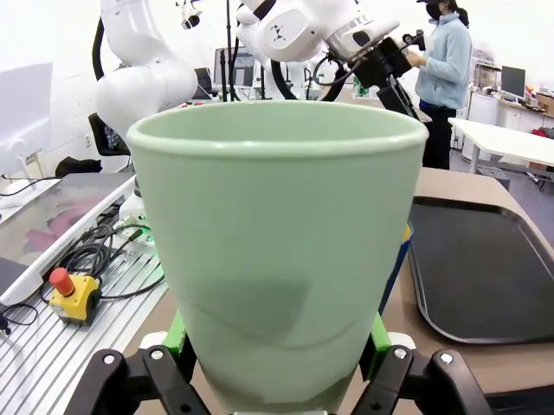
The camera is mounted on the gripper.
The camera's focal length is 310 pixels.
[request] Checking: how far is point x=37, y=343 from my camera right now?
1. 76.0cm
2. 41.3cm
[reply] 2.
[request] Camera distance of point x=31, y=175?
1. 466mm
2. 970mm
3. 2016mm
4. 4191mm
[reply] 3.
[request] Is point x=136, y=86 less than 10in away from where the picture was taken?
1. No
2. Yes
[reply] 1.
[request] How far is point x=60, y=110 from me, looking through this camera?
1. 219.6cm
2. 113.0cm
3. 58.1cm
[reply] 1.
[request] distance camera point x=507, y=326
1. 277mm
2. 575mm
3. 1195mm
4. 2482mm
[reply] 1.
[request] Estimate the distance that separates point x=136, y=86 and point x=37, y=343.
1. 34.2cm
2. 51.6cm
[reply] 2.
